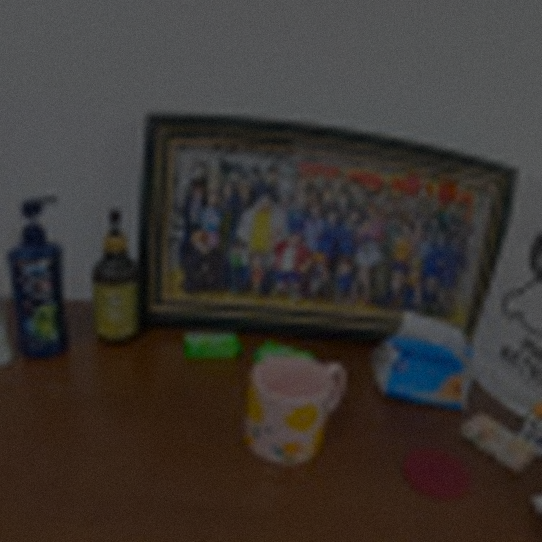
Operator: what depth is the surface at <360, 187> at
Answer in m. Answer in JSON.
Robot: {"answer_m": 0.821}
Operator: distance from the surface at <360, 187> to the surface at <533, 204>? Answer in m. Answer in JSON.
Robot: {"answer_m": 0.280}
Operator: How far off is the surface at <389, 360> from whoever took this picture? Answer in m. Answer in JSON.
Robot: {"answer_m": 0.709}
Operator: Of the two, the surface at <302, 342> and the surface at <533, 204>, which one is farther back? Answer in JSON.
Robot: {"answer": "surface at <302, 342>"}
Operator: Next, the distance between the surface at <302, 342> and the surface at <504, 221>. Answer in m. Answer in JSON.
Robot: {"answer_m": 0.421}
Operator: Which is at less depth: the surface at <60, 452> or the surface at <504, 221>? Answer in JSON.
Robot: {"answer": "surface at <60, 452>"}
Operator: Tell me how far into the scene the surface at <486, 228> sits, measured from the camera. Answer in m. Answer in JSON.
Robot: {"answer_m": 0.840}
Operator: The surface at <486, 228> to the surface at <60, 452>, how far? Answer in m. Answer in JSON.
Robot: {"answer_m": 0.763}
